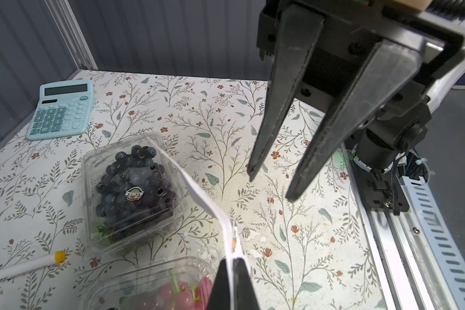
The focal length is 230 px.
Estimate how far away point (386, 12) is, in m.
0.112
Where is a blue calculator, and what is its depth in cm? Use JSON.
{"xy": [60, 119], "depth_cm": 50.5}
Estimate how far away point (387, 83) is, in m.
0.099
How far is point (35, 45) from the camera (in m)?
0.577
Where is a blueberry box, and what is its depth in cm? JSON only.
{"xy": [133, 195], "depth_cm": 31.9}
